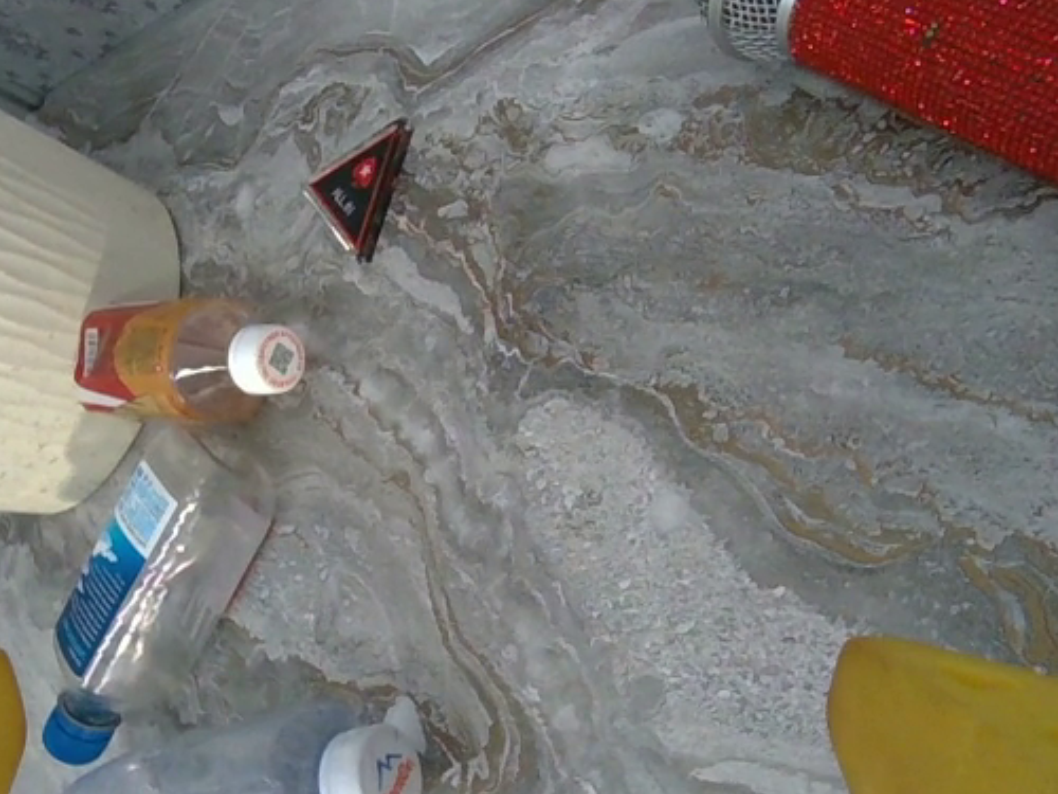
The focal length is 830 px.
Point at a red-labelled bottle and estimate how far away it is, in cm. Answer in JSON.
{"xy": [172, 361], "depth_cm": 36.3}
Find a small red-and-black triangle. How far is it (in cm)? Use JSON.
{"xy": [362, 187], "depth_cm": 38.0}
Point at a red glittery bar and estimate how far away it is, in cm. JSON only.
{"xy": [944, 1], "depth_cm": 19.8}
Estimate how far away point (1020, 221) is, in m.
0.212
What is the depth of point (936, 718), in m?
0.075
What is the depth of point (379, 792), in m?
0.258
